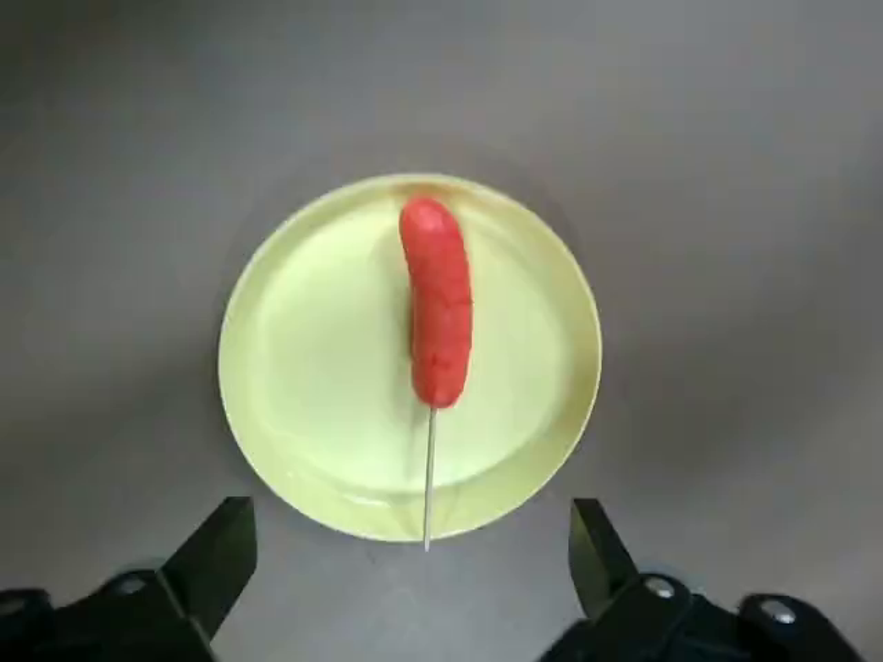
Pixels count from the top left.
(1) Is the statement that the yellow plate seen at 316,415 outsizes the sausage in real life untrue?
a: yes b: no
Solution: b
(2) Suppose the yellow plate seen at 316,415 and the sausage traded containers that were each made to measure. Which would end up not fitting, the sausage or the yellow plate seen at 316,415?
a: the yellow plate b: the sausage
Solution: a
